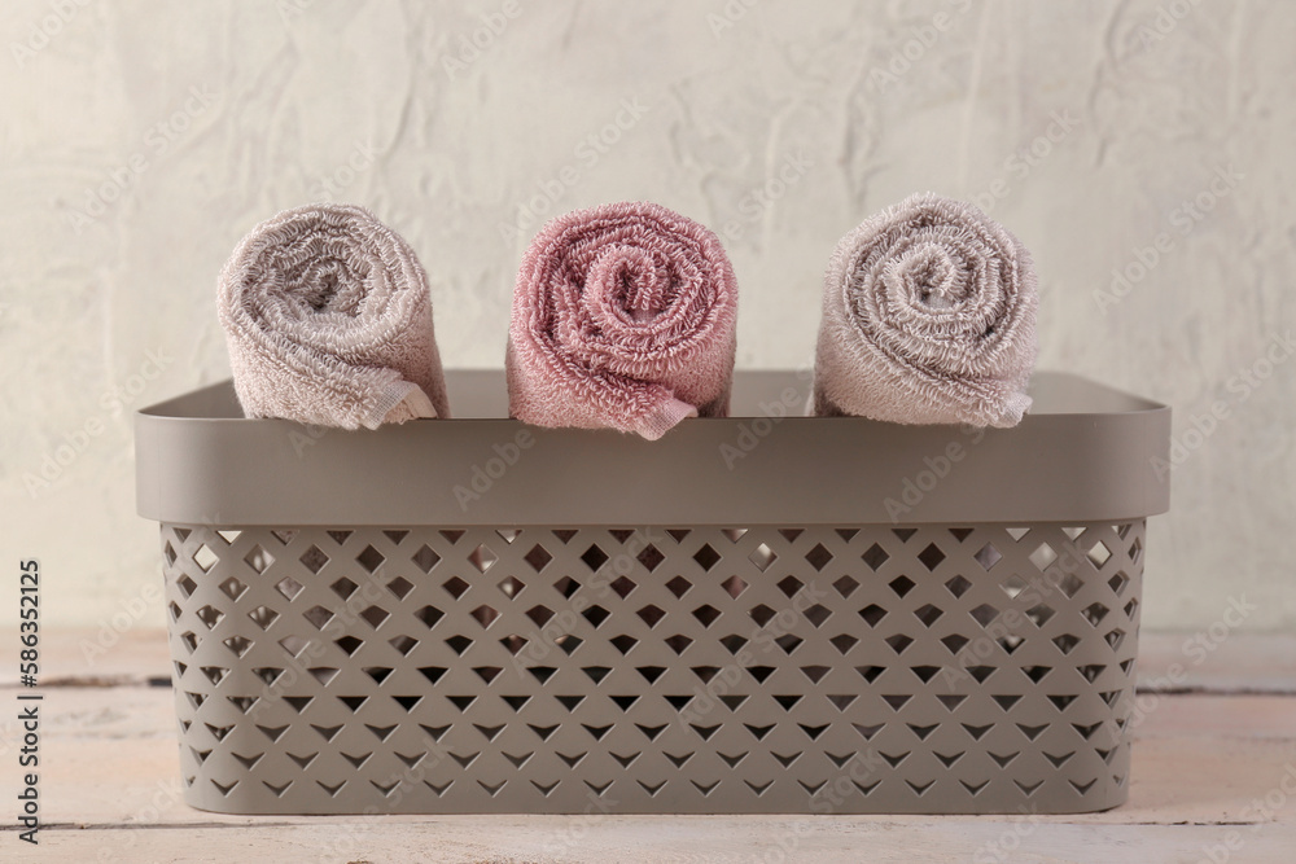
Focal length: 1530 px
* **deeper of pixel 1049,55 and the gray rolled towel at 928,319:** pixel 1049,55
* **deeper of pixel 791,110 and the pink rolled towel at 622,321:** pixel 791,110
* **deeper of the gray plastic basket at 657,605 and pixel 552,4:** pixel 552,4
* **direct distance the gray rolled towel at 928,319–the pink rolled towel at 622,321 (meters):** 0.08
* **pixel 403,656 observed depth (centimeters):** 44
